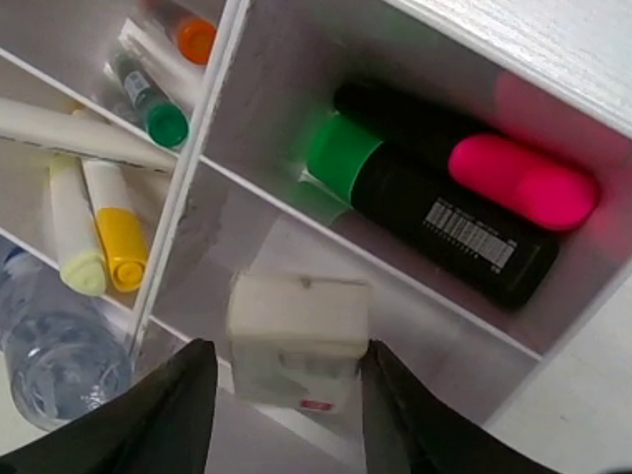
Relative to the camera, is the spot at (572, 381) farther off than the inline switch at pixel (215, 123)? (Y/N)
Not visible.

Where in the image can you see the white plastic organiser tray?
(281, 34)

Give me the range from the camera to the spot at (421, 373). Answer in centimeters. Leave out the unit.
26.2

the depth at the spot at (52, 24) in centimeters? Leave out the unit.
22.8

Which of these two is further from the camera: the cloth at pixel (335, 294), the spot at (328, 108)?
No cloth in view.

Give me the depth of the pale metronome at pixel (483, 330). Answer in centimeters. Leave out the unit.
Pale metronome not visible.

